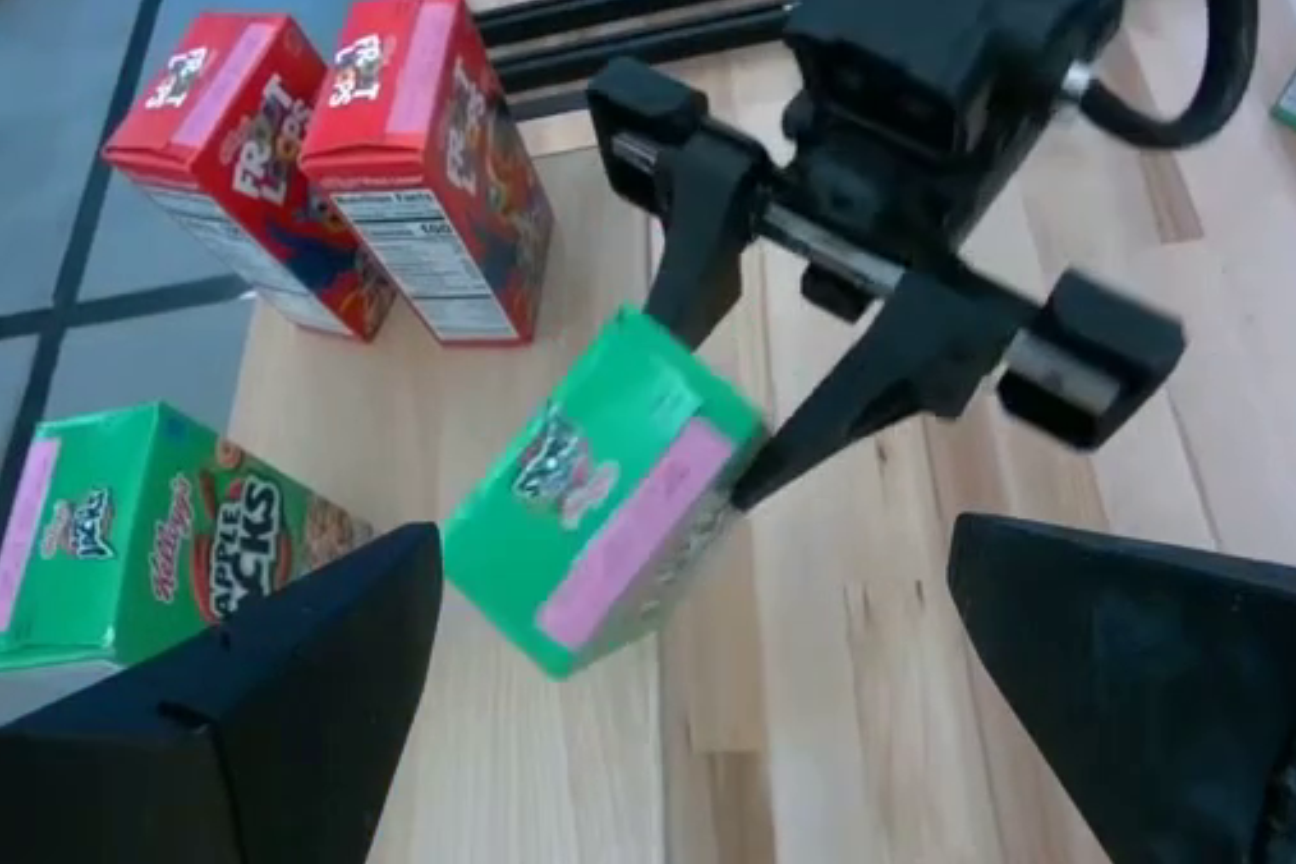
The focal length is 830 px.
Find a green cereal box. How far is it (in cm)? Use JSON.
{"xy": [584, 530], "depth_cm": 17.4}
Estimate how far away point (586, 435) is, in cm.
17.7
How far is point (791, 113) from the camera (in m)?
0.241
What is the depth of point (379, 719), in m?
0.086
